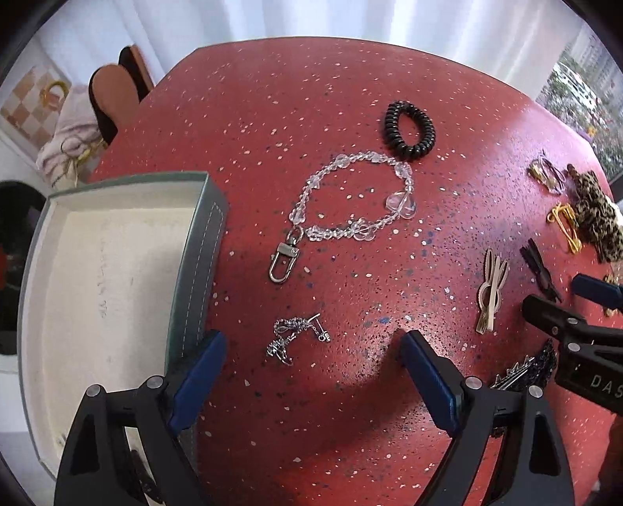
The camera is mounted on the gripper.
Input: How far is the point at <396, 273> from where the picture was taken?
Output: 5.0 inches.
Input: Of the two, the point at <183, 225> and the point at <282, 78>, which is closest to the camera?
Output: The point at <183, 225>.
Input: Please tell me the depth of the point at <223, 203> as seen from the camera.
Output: 5.1 inches.
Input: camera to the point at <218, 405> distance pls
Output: 4.1 inches.
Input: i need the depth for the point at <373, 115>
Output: 6.6 inches.
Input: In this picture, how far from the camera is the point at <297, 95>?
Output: 7.1 inches.
